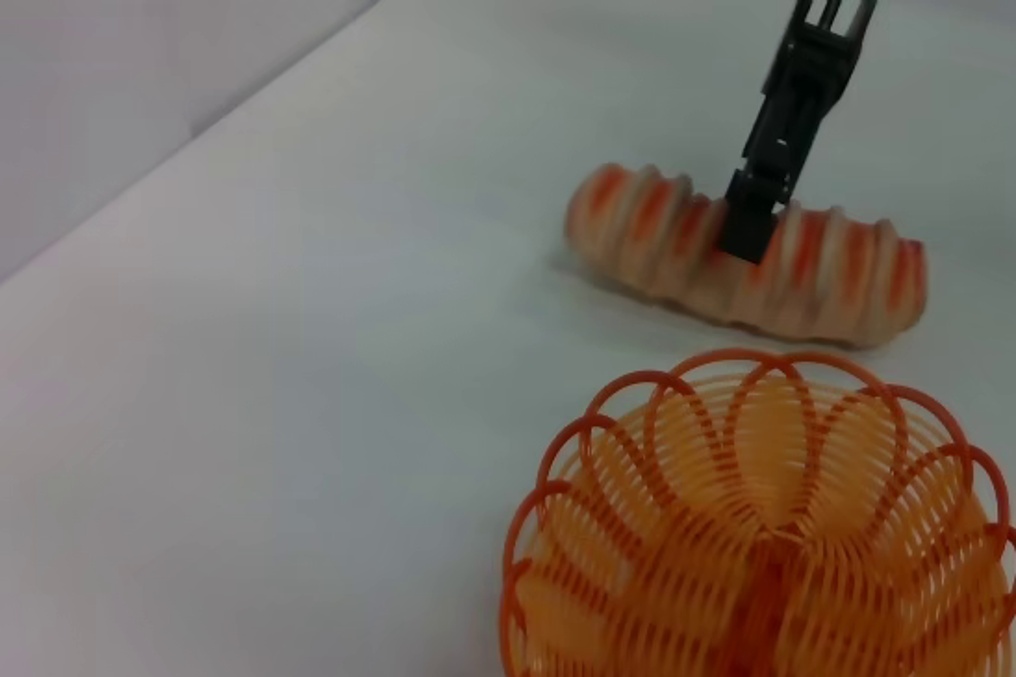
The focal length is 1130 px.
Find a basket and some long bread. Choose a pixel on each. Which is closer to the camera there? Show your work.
Basket: at (612, 613), depth ≈ 30.5 cm
Long bread: at (837, 277), depth ≈ 40.0 cm
Depths: 30.5 < 40.0
Closer to the camera: basket
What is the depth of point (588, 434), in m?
0.309
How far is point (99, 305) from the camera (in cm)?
42.3
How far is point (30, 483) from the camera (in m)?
0.357
